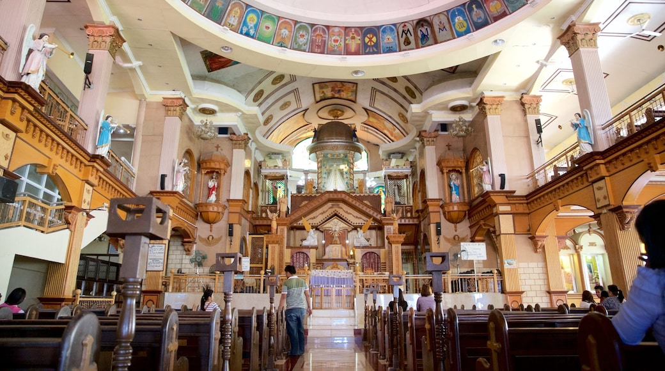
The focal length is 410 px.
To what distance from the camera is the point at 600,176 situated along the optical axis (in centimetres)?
985

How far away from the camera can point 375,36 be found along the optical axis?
49.0 feet

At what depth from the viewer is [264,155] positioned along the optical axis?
76.2 feet

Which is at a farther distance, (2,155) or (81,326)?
(2,155)

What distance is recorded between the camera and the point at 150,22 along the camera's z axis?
11.6 m

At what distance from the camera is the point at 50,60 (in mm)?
12945

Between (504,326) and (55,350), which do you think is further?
(504,326)

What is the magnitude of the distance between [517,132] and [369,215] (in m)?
7.42

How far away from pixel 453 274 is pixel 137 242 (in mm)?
13594

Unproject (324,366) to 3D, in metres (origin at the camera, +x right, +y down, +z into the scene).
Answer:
(-0.12, 2.81, 6.41)

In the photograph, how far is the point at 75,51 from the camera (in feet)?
44.4

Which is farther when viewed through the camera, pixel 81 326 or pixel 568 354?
pixel 568 354

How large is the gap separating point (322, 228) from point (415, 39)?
9240 millimetres

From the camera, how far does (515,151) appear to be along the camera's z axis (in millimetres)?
14555

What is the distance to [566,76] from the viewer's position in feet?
47.9

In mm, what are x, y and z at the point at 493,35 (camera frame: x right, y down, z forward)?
(4827, -4483, 12328)

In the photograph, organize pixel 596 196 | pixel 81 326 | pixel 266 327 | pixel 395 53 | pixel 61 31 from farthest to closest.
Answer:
pixel 395 53
pixel 61 31
pixel 596 196
pixel 266 327
pixel 81 326

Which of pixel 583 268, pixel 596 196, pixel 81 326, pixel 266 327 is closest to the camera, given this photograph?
pixel 81 326

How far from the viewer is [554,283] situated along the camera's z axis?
13102 millimetres

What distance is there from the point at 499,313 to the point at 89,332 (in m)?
2.53

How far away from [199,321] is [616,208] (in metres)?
9.53

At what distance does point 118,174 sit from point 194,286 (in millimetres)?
4424

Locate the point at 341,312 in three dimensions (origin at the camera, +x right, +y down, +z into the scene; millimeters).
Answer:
(255, 3487, 11328)
